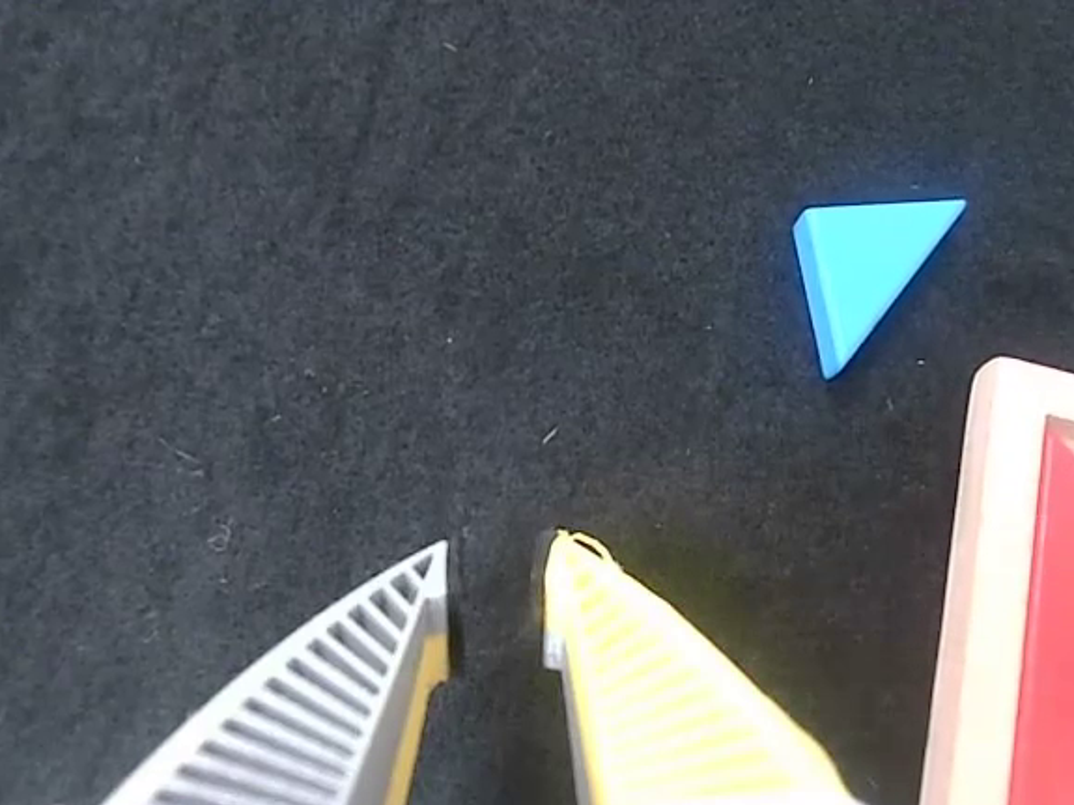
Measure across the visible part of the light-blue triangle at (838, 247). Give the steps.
True size ≈ 2.5 cm
Edge pixels: (797, 216), (901, 295)
Size in the image = √((901 − 797)² + (295 − 216)²) = 131 px
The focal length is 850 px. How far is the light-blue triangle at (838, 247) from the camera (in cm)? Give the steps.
Depth = focal length × true size ÷ size in the image = 850 × 2.5 ÷ 131 = 16.2 cm
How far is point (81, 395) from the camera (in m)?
0.161
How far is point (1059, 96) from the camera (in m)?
0.187
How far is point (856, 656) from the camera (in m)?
0.151
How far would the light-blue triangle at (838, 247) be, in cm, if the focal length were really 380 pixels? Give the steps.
Depth = focal length × true size ÷ size in the image = 380 × 2.5 ÷ 131 = 7.3 cm
